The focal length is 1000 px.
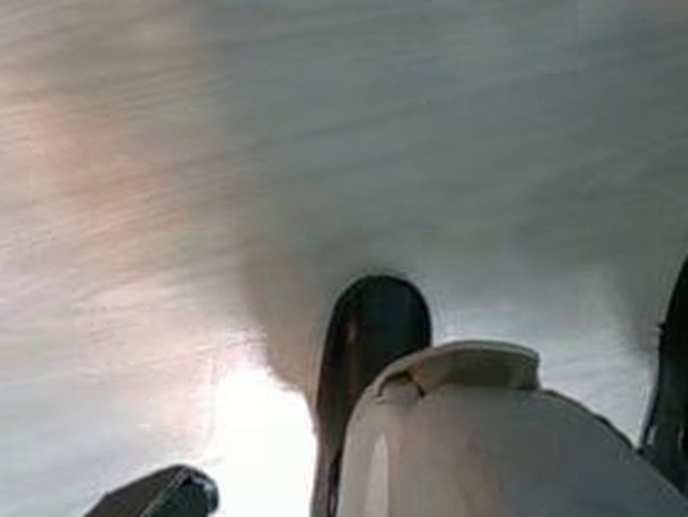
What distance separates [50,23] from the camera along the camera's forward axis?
2.001 ft

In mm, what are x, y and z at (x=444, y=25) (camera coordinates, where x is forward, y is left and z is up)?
(633, -63, 144)

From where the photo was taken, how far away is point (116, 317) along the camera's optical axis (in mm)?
623

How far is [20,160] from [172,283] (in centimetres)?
11.2

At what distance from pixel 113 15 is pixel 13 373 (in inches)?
8.71

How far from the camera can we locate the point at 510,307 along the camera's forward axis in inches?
25.76

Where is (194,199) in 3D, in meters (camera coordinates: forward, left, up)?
(0.625, 0.090, 0.035)

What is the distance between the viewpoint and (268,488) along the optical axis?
648 mm

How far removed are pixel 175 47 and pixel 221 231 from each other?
111 mm

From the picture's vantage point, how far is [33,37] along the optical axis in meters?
0.61

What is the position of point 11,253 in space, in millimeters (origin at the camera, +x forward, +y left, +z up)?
(613, 196, 2)

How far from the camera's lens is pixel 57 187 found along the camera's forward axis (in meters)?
0.61

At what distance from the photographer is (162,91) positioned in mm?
619

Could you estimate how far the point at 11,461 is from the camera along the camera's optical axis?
2.048 feet

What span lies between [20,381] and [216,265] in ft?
0.45

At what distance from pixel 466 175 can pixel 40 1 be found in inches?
10.70

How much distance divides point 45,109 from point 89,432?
0.643 ft

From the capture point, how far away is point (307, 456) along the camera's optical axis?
646 millimetres
